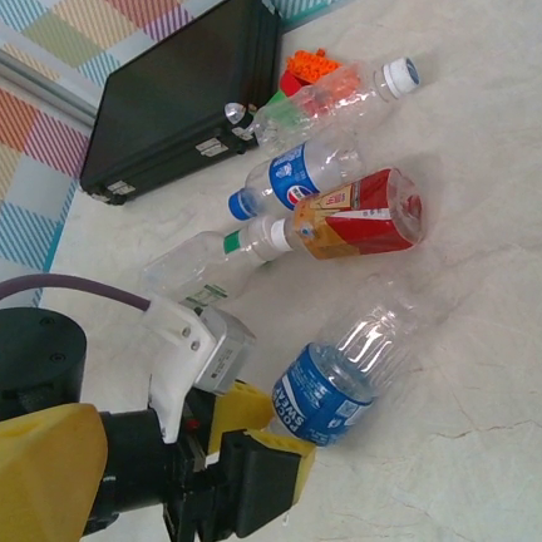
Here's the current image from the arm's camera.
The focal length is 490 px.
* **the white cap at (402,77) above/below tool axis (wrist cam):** 1.3 cm up
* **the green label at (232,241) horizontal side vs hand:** left
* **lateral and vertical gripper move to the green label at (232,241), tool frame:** 10.2 cm to the left, then 13.0 cm down
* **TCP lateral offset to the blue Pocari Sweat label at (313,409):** 1.9 cm to the left
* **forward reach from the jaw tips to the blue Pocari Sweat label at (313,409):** 17.2 cm
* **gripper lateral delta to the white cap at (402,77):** 5.1 cm to the right
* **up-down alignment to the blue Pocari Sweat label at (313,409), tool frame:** 16.7 cm down
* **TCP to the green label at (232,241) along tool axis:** 34.5 cm
